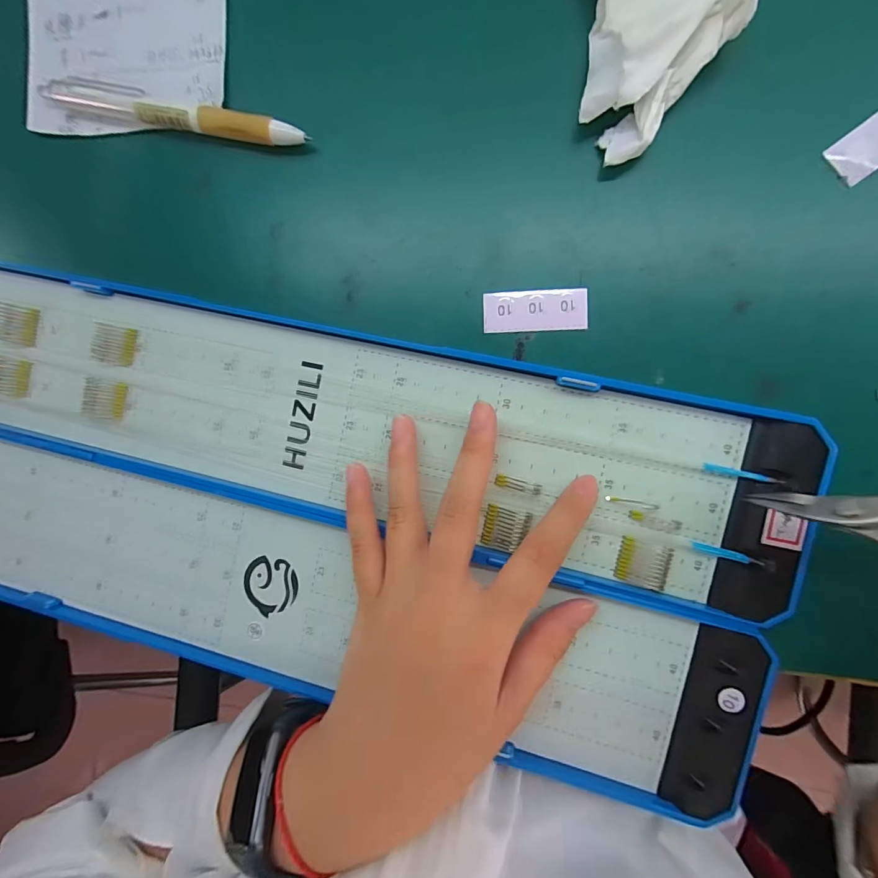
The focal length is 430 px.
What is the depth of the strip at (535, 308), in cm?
19.4
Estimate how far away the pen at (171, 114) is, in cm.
21.0
